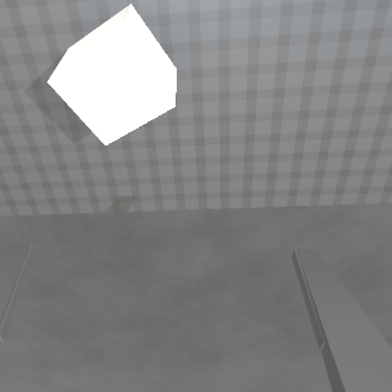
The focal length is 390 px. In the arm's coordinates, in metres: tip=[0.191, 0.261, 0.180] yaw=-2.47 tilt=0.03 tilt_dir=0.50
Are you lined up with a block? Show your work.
Block: pixel (117, 77)
Spot straight below the gripper: (172, 91)
Offset right in the picture: about -0.024 m
Offset up in the picture: about 0.026 m
Picture right, in the arm's axes = (cos(yaw), sin(yaw)) = (cos(-2.47), sin(-2.47)) = (-0.783, -0.622)
Picture up, in the arm's axes = (-sin(yaw), cos(yaw)) = (0.622, -0.783)
Move = offset right * picture right + offset up * picture up = -0.024 * (-0.783, -0.622) + 0.026 * (0.622, -0.783) = (0.035, -0.005) m
Target = tip + move = (0.191, 0.261) + (0.035, -0.005) = (0.226, 0.256) m
Length of the move = sqrt(0.035^2 + (-0.005)^2) = 0.035 m
Lined up (within 0.02 m)? 0.035 >= 0.02, so no
